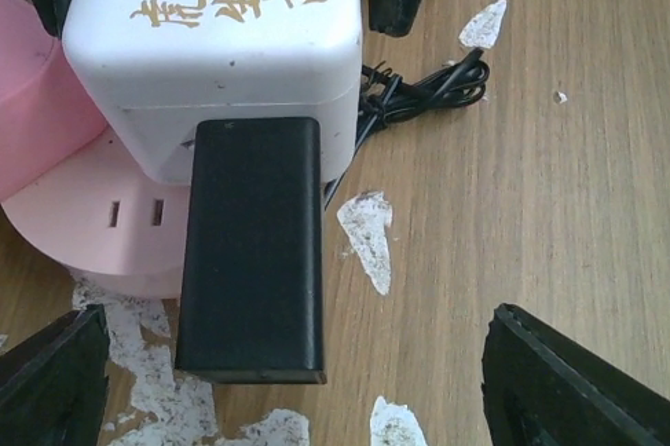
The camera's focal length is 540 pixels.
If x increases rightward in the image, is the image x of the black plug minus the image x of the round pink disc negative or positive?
Positive
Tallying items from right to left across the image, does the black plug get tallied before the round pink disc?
Yes
